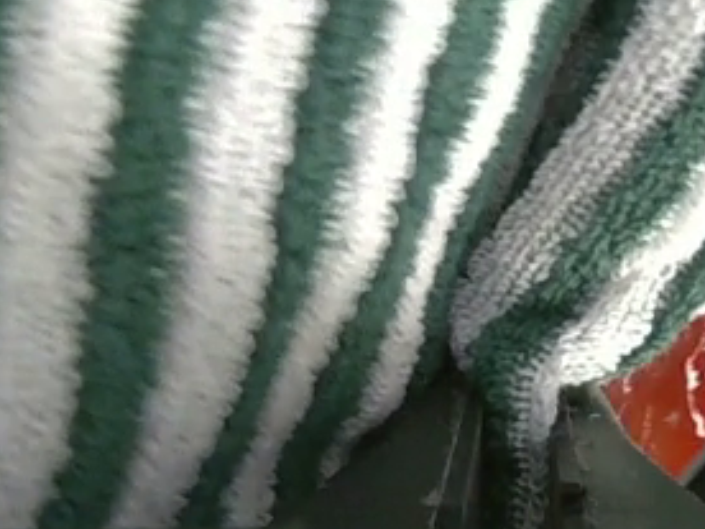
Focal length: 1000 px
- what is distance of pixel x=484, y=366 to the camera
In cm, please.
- 12.4 cm
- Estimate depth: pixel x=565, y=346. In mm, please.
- 123 mm
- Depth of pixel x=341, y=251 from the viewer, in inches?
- 4.1 in
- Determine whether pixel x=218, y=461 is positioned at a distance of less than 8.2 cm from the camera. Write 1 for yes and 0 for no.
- 0
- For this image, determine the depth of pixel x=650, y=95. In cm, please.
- 11.9 cm
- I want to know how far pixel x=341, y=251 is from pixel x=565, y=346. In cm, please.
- 3.5 cm
